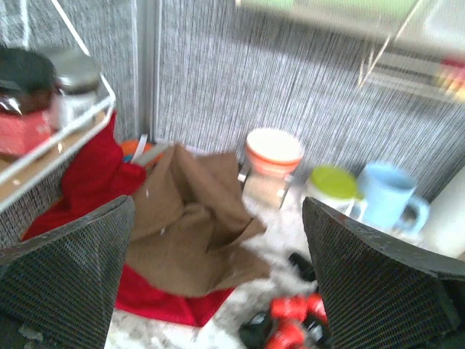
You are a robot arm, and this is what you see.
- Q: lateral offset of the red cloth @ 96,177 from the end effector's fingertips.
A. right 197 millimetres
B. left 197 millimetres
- B
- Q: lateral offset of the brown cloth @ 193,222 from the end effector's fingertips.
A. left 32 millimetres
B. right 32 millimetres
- A
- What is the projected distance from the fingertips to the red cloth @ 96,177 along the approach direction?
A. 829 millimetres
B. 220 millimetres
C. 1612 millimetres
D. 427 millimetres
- B
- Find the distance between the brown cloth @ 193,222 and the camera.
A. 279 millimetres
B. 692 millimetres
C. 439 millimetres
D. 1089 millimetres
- C
